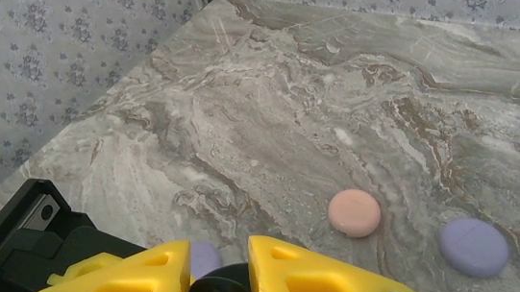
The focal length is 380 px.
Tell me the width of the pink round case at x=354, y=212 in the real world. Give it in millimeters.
I'd estimate 49mm.
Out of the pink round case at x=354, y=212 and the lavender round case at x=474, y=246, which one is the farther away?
The pink round case is the farther one.
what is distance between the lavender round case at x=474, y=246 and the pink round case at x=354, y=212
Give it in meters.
~0.10m
